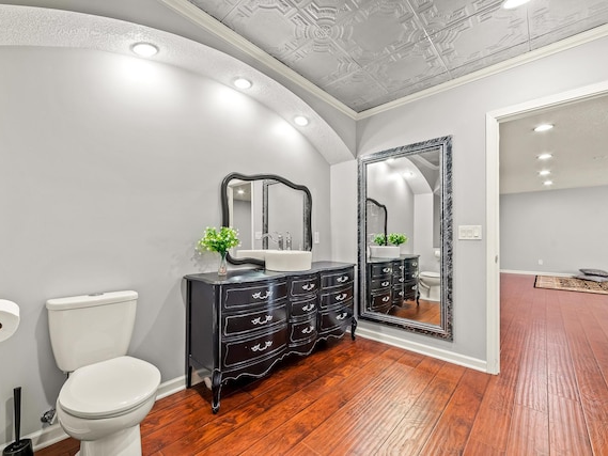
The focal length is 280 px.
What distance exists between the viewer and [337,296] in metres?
2.82

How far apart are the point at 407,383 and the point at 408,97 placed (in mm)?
2675

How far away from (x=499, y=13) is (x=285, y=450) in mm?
2945

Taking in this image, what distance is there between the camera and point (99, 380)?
4.62ft

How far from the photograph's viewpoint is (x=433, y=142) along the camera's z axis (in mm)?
2766

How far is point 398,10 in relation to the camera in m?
1.83

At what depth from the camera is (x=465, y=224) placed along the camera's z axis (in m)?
2.54

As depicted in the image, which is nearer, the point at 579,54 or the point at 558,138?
the point at 579,54

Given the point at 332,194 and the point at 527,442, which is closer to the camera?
the point at 527,442

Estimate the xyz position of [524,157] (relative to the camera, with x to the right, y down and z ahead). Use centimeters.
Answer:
(397, -127, 515)

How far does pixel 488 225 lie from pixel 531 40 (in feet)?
4.62

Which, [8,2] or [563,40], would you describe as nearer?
[8,2]

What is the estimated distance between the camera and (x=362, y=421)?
1.77 metres

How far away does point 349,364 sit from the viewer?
8.34ft

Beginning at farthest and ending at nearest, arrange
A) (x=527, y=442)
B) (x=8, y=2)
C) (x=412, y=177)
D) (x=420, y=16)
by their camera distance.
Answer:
(x=412, y=177) > (x=420, y=16) > (x=527, y=442) > (x=8, y=2)

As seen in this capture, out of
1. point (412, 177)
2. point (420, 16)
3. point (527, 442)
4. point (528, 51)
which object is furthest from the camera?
point (412, 177)

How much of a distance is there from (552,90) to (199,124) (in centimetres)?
274

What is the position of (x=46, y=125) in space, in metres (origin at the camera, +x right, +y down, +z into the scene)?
(-1.46, -0.58, 1.60)

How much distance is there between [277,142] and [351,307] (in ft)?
6.19

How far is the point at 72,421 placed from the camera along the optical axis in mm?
1163

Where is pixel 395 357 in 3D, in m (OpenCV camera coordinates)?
(0.87, 1.23, 2.71)

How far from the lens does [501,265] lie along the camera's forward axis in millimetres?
8709

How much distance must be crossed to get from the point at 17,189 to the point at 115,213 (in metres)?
0.46
